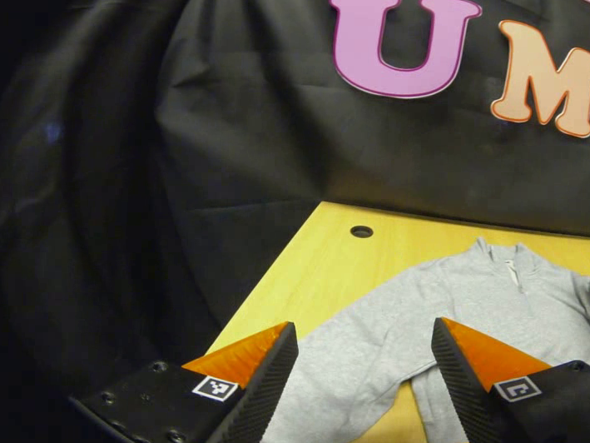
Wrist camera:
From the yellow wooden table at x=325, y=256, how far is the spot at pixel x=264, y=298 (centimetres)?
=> 15.4 centimetres
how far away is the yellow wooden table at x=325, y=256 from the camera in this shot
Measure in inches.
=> 19.2 inches
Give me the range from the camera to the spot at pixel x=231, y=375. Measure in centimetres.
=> 9.0 centimetres
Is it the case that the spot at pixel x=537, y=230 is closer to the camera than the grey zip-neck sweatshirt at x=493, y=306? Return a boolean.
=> False
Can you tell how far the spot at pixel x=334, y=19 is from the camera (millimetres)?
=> 423 millimetres
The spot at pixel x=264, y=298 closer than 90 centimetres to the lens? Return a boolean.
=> True
